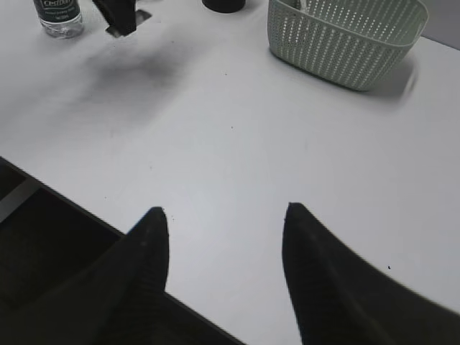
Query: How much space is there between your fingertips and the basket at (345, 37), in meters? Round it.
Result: 0.39
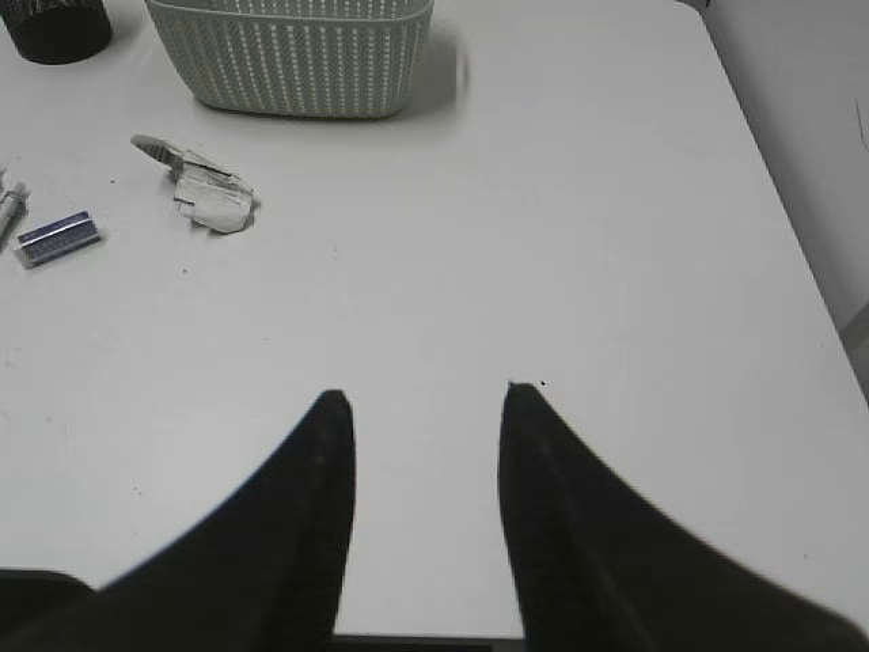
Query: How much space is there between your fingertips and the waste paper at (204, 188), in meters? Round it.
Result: 0.38
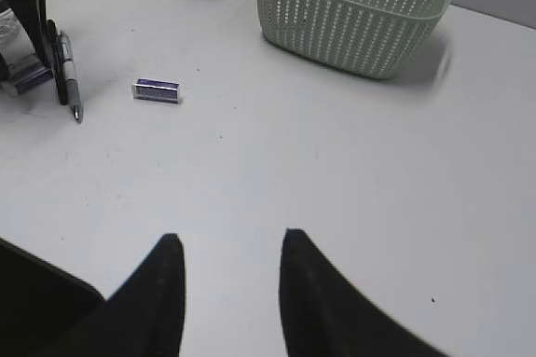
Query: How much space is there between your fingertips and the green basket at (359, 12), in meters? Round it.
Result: 0.39
